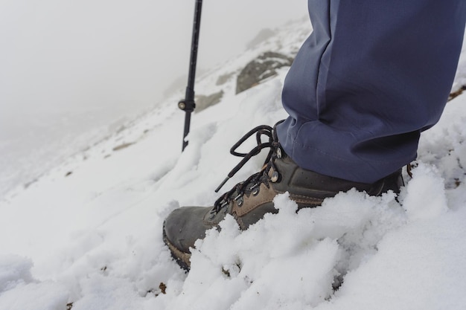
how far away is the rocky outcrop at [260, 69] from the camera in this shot Looks like 1.954 m.
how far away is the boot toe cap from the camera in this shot Looks like 0.410 m.
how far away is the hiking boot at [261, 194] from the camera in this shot Looks like 0.339 m.
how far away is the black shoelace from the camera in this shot Looks like 0.364 m.
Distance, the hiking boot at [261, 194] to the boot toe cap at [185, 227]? About 0.123 m.
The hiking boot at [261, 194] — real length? It comes to about 0.254 m.
